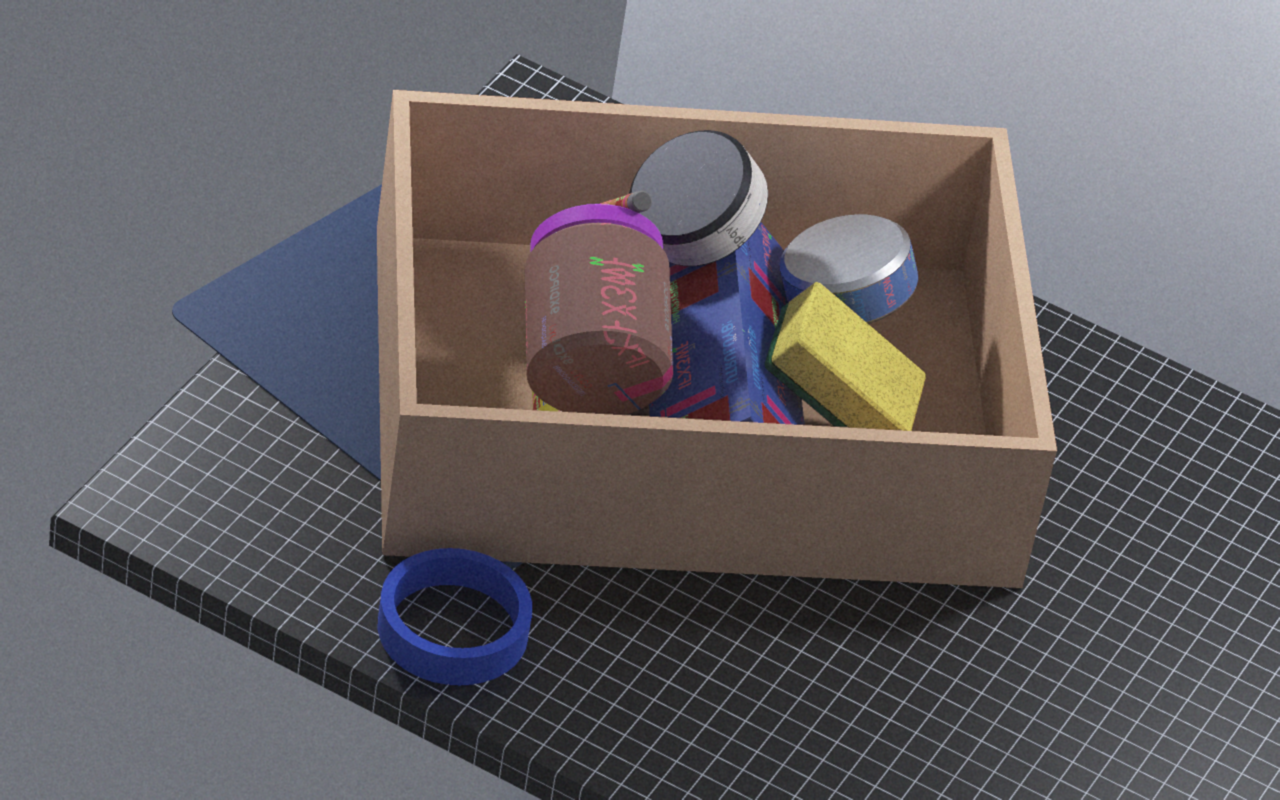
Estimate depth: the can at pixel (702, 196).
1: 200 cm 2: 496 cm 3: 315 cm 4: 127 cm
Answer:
3
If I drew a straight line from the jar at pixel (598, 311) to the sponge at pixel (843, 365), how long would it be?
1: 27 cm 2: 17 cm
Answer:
2
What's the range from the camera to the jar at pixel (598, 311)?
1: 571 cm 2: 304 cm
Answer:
2
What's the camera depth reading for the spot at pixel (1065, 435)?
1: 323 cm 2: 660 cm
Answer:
1
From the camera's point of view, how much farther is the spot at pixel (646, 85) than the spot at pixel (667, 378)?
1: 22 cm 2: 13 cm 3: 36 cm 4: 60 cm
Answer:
4
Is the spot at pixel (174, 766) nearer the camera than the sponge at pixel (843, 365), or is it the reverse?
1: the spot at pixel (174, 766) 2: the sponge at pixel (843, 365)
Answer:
2
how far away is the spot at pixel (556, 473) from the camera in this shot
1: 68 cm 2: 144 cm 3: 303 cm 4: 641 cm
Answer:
3
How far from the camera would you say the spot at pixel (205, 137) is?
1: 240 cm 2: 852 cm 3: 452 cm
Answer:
3
